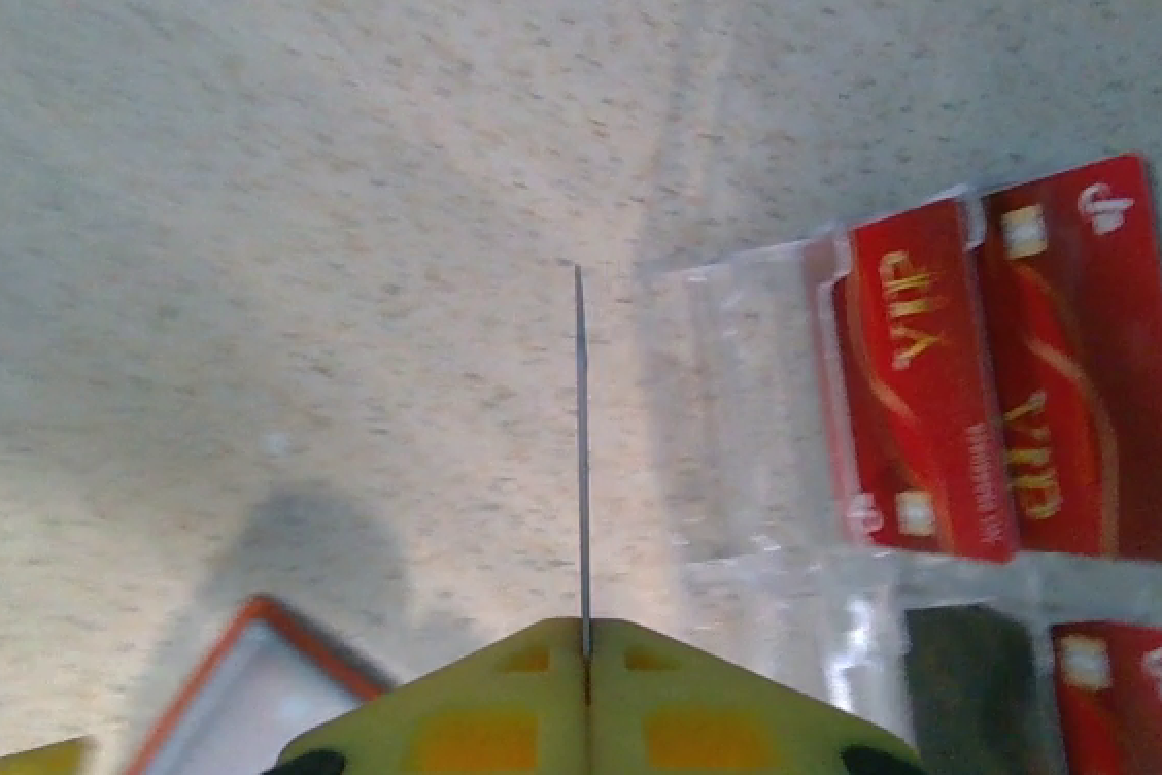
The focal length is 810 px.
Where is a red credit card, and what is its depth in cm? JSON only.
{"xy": [1090, 386], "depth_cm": 17.7}
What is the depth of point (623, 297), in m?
0.284
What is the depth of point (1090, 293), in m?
0.174
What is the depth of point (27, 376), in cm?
30.2
